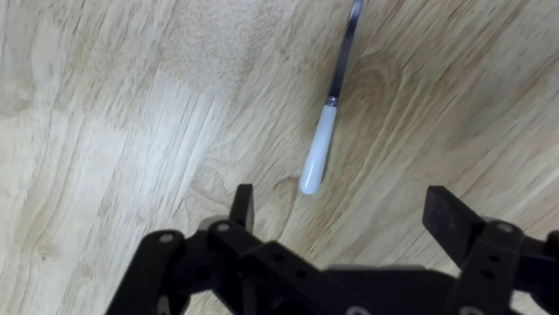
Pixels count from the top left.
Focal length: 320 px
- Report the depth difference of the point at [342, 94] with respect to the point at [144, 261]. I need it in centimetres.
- ~9.8 centimetres.
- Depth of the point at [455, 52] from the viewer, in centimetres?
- ~18.1 centimetres.
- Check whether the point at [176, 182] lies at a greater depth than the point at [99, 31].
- Yes.
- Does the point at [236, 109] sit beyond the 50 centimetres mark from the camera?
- No.
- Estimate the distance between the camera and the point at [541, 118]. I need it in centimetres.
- ~19.1 centimetres.
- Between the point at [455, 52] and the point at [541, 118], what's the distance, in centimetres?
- ~6.8 centimetres.
